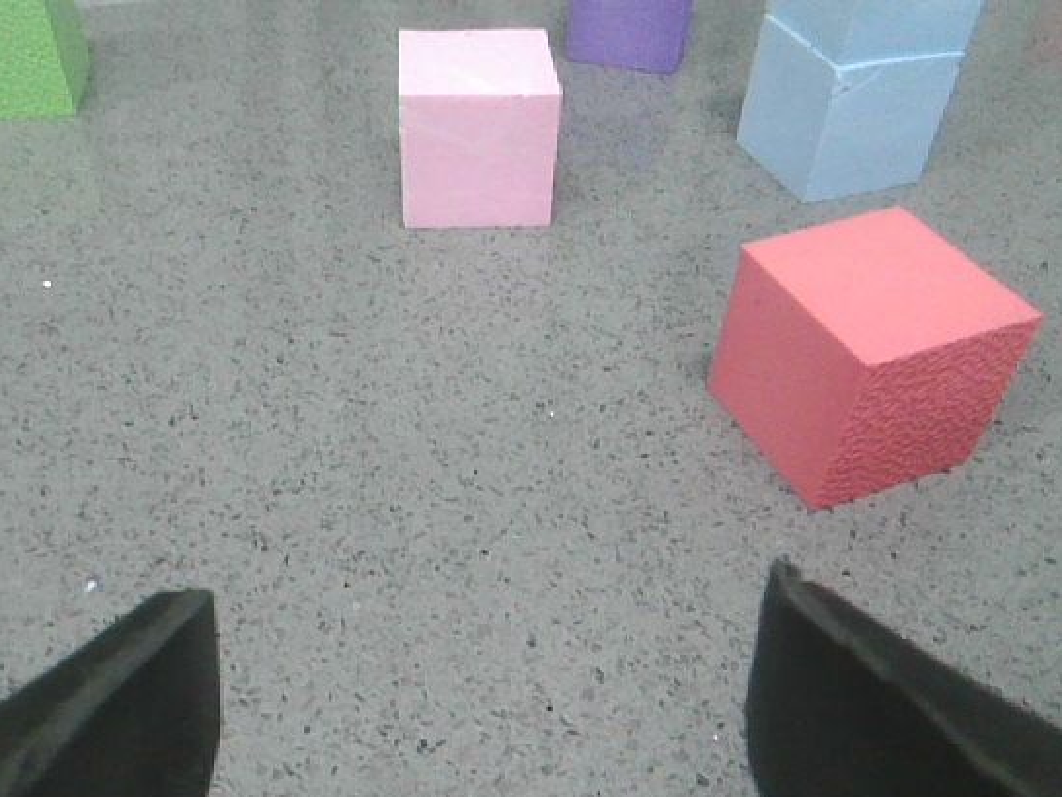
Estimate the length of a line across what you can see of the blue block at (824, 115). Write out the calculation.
Actual size ~ 8.0 cm
Endpoints: (748, 101), (933, 136)
Apparent size = sqrt((933 - 748)**2 + (136 - 101)**2) = 188 px
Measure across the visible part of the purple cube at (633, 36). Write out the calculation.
Actual size ~ 6.2 cm
Endpoints: (568, 36), (686, 36)
Apparent size = 686 - 568 = 118 px
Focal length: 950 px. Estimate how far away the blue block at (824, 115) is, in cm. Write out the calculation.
Distance = focal length * actual size / apparent size = 950 * 8.0 / 188 = 40.4 cm
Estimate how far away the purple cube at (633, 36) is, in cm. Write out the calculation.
Distance = focal length * actual size / apparent size = 950 * 6.2 / 118 = 49.9 cm
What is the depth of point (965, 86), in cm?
50.4
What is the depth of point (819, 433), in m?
0.281
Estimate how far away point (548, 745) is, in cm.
23.8
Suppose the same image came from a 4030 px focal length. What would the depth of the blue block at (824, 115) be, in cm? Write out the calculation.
Distance = focal length * actual size / apparent size = 4030 * 8.0 / 188 = 171.5 cm
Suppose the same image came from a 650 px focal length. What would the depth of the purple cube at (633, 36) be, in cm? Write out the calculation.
Distance = focal length * actual size / apparent size = 650 * 6.2 / 118 = 34.2 cm
